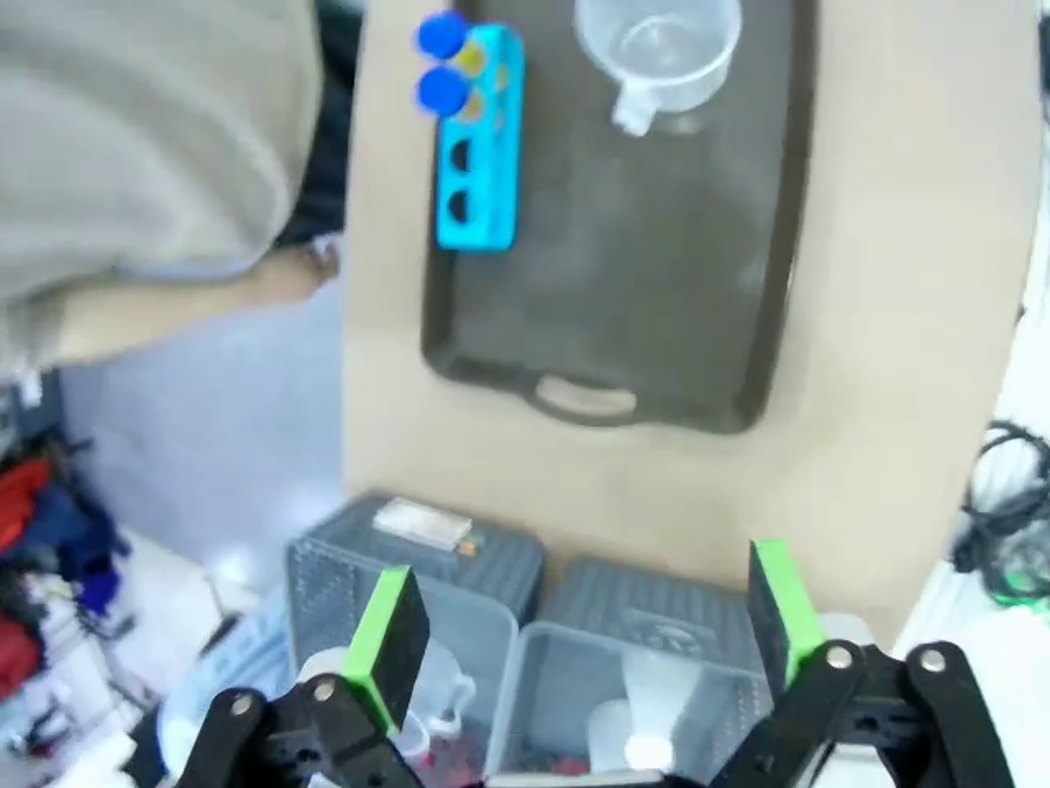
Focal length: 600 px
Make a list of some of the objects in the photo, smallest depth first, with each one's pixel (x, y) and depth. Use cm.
blue tube rack: [478, 160], 41.1 cm
dark brown tray: [642, 279], 46.0 cm
gray plastic bin: [707, 623], 46.6 cm
white plastic funnel: [660, 687], 48.9 cm
black cable: [981, 549], 54.6 cm
gray plastic bin: [330, 593], 58.0 cm
gray plastic bin: [558, 675], 60.1 cm

